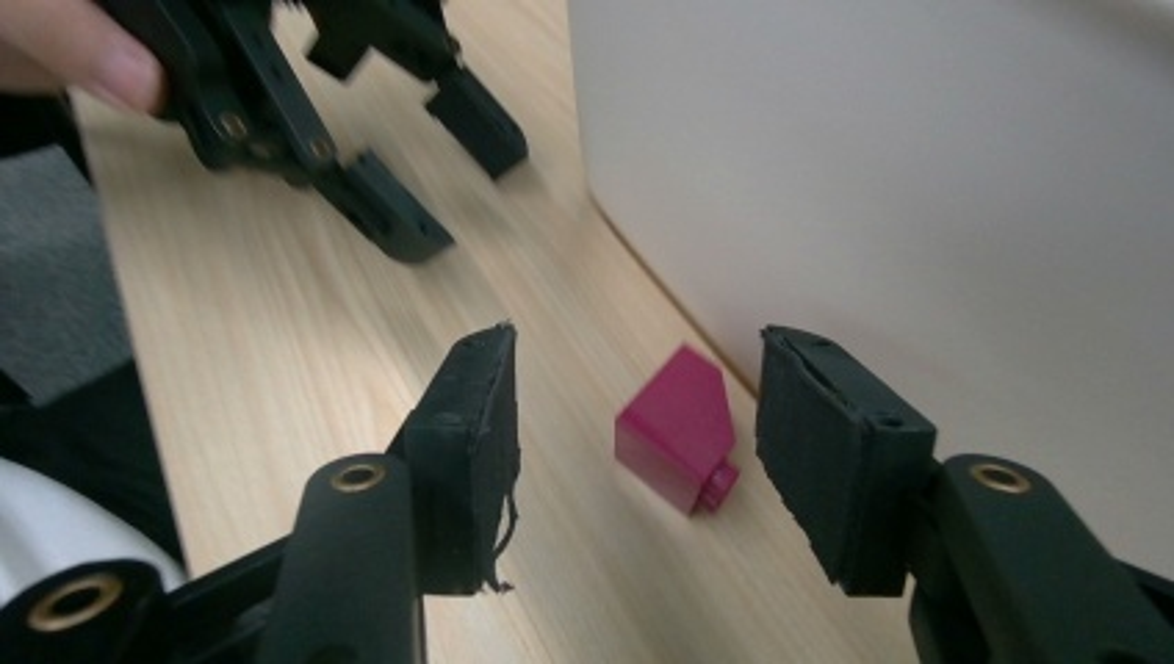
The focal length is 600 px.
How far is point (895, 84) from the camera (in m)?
0.09
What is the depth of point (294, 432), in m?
0.20
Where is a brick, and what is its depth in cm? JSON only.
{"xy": [676, 424], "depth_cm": 16.1}
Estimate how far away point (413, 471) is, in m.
0.07
